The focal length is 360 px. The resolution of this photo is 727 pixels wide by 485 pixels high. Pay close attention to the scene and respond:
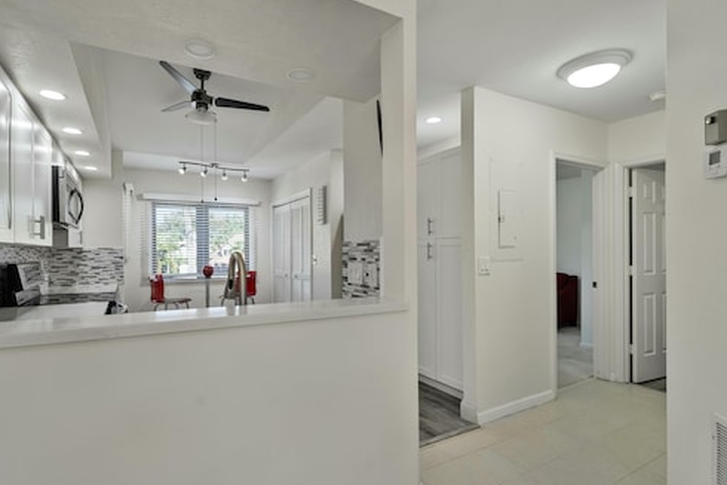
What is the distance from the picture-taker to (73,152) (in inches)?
125

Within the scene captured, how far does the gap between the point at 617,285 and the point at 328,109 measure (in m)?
3.34

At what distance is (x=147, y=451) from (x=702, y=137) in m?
2.41

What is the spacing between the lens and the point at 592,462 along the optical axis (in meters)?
2.41

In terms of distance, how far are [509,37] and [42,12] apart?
238cm

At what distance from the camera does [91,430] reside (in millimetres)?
845

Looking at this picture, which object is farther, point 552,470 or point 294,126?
point 294,126

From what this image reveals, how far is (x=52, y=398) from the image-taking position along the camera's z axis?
0.80 meters

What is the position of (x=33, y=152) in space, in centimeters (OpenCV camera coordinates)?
(-212, -58, 220)

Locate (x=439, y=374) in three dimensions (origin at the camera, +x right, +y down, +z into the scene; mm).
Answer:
(731, 1301, 3592)

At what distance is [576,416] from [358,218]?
240cm

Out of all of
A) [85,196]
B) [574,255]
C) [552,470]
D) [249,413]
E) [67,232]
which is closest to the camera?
[249,413]

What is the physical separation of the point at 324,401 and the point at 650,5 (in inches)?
103

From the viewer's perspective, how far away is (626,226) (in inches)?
153

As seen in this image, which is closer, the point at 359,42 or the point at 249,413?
the point at 249,413

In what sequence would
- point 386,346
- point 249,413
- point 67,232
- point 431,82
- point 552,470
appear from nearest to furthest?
point 249,413, point 386,346, point 552,470, point 431,82, point 67,232

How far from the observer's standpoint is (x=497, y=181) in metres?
3.10

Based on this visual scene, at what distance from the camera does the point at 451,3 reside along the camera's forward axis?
6.60 ft

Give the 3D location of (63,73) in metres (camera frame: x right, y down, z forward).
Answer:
(-1.53, -0.86, 1.77)

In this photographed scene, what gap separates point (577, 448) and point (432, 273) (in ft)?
5.81

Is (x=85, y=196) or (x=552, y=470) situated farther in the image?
(x=85, y=196)

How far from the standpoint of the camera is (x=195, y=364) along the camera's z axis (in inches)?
38.9

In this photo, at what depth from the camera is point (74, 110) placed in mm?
2266
